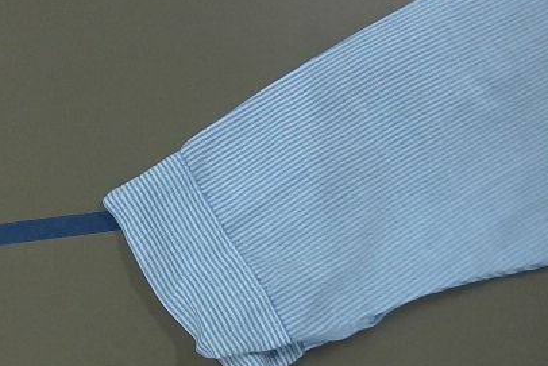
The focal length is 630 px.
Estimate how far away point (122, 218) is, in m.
0.297
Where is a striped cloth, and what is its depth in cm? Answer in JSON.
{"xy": [494, 130], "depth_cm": 33.8}
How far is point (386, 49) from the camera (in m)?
0.331
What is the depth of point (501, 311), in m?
0.327
